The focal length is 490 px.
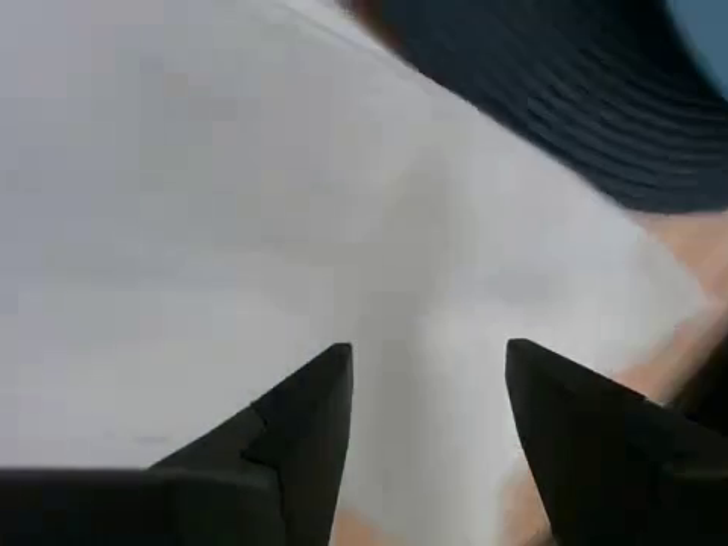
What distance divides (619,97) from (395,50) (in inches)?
3.08

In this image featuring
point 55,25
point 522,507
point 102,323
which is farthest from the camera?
point 522,507

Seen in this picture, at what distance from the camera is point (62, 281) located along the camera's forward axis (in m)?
0.131

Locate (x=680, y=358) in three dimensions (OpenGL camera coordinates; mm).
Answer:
(141, -38, -210)

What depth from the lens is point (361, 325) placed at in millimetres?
159

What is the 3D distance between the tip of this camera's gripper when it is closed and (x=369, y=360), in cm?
5.8

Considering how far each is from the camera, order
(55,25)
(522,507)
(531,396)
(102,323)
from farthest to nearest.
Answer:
(522,507) → (102,323) → (55,25) → (531,396)

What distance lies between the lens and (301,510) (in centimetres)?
6.6

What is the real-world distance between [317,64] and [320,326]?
76 millimetres

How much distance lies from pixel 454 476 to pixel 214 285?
0.398 ft

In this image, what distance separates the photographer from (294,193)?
5.52 inches

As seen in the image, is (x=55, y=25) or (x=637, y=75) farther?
(x=637, y=75)

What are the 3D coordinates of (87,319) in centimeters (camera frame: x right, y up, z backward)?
(-7.5, -1.3, -13.5)

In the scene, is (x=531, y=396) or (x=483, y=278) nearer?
(x=531, y=396)

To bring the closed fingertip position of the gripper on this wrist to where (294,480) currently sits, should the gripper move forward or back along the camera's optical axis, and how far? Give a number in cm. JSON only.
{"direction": "back", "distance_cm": 4.6}

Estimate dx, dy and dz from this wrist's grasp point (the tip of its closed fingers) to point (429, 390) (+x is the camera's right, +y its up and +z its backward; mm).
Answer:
(9, -22, -67)

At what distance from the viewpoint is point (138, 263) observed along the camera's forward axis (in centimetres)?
13.4

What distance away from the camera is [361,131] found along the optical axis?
5.49 inches

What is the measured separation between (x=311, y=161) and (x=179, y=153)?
34mm

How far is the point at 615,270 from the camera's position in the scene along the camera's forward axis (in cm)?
18.2

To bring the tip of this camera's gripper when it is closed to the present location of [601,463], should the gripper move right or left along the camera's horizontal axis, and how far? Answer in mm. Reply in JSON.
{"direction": "right", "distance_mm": 18}

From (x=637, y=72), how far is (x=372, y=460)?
0.161m

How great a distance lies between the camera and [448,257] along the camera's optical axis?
0.526 ft

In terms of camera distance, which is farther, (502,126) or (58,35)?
(502,126)

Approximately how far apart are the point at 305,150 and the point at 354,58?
28 mm

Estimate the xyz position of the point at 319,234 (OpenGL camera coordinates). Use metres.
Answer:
(-0.013, 0.011, -0.146)

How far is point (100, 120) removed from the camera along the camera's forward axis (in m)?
0.122
